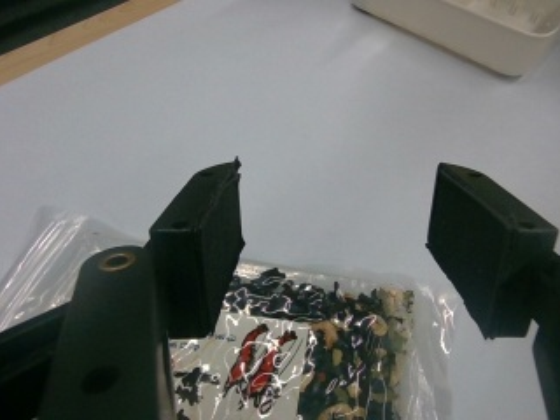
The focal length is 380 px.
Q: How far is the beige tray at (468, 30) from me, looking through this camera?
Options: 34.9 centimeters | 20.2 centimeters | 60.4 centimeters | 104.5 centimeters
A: 34.9 centimeters
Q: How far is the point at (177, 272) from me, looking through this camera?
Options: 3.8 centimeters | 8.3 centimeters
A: 8.3 centimeters
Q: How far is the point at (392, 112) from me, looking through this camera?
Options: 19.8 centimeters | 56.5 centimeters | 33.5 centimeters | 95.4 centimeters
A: 33.5 centimeters
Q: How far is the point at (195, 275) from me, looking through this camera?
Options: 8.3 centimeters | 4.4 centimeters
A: 8.3 centimeters
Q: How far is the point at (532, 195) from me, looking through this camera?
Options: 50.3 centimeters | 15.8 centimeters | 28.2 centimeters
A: 28.2 centimeters
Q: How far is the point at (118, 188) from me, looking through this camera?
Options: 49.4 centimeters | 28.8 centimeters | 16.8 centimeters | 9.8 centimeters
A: 28.8 centimeters
